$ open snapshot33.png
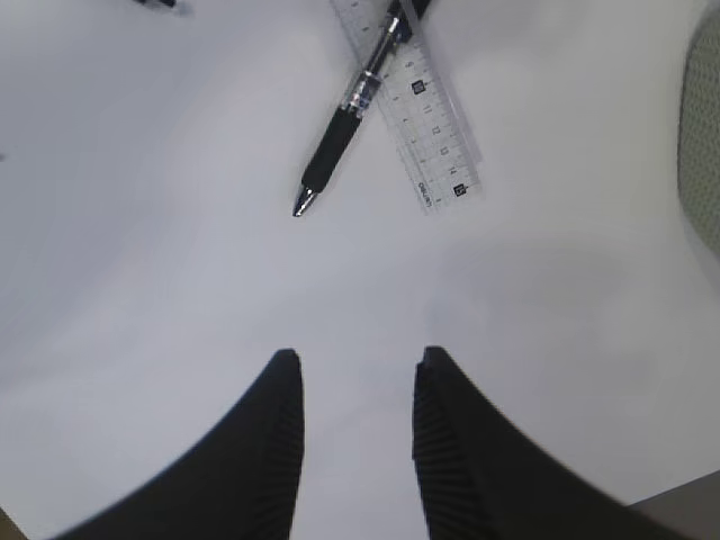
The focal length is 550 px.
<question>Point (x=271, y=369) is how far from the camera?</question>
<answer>10.5 centimetres or so.</answer>
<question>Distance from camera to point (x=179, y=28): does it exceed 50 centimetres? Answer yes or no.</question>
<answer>no</answer>
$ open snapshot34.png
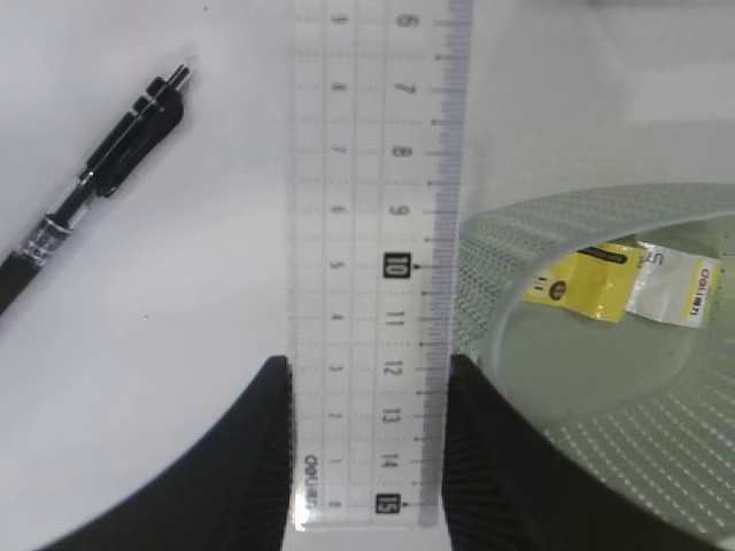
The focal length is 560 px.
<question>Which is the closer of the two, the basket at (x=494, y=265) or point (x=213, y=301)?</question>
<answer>The basket at (x=494, y=265) is nearer the lens.</answer>
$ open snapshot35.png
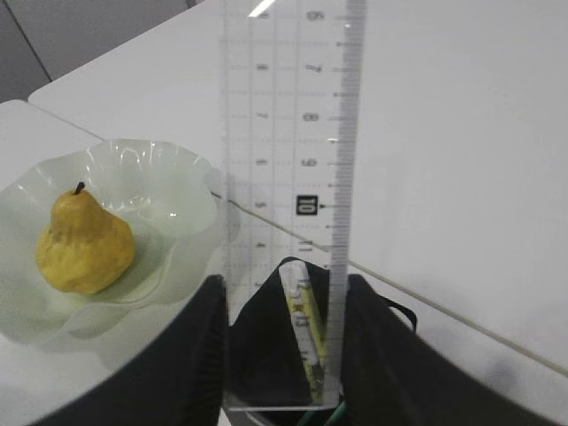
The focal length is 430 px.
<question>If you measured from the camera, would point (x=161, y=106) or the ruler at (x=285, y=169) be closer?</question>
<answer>It's the ruler at (x=285, y=169).</answer>
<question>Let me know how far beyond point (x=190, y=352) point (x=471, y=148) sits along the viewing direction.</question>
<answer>It's 34.9 centimetres farther away.</answer>
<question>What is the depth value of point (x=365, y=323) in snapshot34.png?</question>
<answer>Roughly 10.2 centimetres from the viewpoint.</answer>
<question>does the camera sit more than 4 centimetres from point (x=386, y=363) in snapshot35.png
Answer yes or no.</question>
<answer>yes</answer>
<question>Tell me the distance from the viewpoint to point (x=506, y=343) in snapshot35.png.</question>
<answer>Approximately 28.5 centimetres.</answer>
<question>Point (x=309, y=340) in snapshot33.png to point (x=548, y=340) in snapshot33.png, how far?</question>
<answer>They're about 14.4 centimetres apart.</answer>
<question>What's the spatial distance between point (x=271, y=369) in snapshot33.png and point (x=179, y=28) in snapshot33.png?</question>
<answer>Looks like 16.6 centimetres.</answer>
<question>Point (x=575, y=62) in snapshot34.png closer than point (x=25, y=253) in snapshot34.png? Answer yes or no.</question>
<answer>no</answer>
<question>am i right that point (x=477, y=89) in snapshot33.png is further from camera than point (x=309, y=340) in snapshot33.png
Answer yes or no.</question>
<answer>no</answer>
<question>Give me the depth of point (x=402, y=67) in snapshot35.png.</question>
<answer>Roughly 56.8 centimetres.</answer>
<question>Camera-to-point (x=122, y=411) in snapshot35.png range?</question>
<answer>It's 6.1 centimetres away.</answer>
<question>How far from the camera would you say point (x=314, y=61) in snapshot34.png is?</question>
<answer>Maybe 9.1 centimetres.</answer>
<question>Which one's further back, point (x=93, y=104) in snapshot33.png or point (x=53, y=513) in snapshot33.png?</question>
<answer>Point (x=53, y=513) in snapshot33.png, I'd say.</answer>
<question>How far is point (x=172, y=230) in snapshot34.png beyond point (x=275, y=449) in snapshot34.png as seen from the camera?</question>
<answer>Around 14.2 centimetres deeper.</answer>
